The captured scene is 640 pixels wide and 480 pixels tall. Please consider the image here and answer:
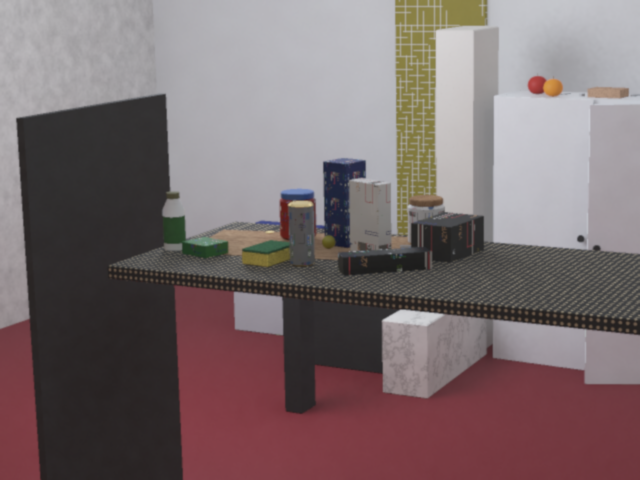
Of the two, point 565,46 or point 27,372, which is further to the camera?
point 565,46

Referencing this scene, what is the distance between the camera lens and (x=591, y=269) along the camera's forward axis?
276.9 cm

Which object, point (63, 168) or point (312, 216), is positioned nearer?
point (312, 216)

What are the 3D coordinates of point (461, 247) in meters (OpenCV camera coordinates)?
(0.303, 0.016, 2.884)

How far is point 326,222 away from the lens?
3044 millimetres

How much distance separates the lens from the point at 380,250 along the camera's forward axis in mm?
2809

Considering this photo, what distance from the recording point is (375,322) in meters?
4.863

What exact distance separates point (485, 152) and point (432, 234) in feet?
7.190

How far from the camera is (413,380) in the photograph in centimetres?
461.3

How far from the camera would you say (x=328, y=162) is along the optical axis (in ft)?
9.876

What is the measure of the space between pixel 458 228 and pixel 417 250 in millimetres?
120

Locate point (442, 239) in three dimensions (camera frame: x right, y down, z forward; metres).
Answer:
(0.259, -0.001, 2.854)

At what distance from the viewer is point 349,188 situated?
2.935 meters

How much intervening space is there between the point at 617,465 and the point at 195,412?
140.8cm

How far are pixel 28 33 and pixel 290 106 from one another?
1196 mm

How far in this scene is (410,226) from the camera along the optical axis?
3.024 metres

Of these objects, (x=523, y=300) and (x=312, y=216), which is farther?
(x=312, y=216)

